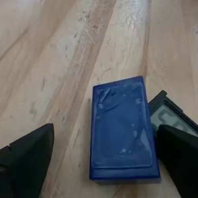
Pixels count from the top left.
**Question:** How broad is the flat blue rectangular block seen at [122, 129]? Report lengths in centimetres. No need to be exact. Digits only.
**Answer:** 3

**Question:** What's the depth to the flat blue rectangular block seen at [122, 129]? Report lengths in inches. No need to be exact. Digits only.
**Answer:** 4

